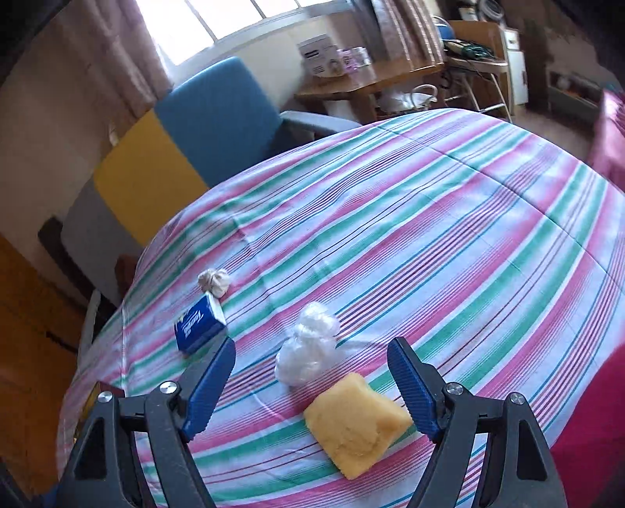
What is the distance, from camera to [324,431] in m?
0.14

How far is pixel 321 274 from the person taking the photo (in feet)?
0.88

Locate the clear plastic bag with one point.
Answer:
(307, 351)

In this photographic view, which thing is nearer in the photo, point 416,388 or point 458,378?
point 416,388

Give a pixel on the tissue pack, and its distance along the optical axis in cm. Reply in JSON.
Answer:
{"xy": [201, 326], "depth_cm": 26.8}

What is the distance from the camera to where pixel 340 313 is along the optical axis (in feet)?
0.76

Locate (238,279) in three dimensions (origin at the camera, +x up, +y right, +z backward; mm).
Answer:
(-9, -101, -323)

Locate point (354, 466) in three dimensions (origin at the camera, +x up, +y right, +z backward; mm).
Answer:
(-125, 28, -117)

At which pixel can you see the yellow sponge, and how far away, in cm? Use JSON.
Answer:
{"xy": [357, 422], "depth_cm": 13.5}

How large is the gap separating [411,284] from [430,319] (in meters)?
0.04

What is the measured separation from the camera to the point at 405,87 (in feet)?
2.25

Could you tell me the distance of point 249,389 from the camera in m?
0.22

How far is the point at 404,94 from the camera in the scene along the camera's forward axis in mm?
685

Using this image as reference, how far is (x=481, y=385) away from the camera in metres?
0.13

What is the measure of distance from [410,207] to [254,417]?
0.953ft

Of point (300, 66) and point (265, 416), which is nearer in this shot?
point (265, 416)

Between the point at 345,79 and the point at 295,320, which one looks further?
the point at 345,79

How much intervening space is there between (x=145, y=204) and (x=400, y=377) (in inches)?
38.88

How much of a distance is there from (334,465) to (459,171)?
14.49 inches

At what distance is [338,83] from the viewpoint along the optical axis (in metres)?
0.74
